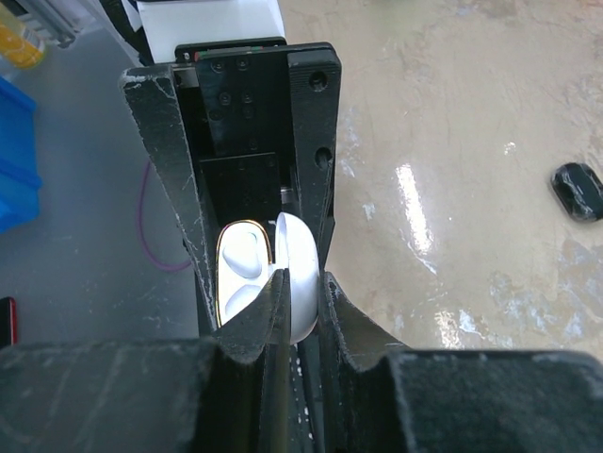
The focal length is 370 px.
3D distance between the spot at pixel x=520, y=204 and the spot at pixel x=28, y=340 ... 61 centimeters
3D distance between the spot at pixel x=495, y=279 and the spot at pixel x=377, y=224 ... 14 centimeters
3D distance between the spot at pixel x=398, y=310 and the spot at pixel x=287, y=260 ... 29 centimeters
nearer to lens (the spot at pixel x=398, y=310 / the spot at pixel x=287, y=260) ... The spot at pixel x=287, y=260
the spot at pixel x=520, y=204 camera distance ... 41 centimeters
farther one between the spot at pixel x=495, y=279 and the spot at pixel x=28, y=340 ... The spot at pixel x=28, y=340
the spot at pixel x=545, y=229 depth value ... 39 centimeters
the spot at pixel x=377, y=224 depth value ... 43 centimeters
